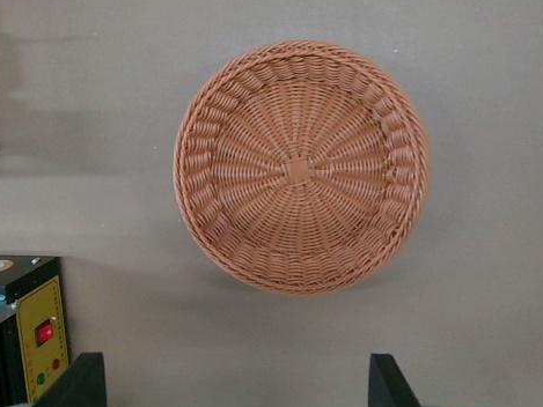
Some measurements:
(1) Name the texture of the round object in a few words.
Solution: Woven, like wicker
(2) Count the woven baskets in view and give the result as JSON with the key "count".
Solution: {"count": 1}
(3) What depth does the camera see the basket at pixel column 300, row 164 at? A rough figure will do.
Solution: 56 cm
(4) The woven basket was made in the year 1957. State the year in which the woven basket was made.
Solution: The woven basket was made in 1957.
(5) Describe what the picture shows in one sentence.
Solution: A round, brownish-orange woven basket sits on a plain grey surface, with a black and yellow box with a red switch at the lower left and two dark gripper fingers at the bottom edge.
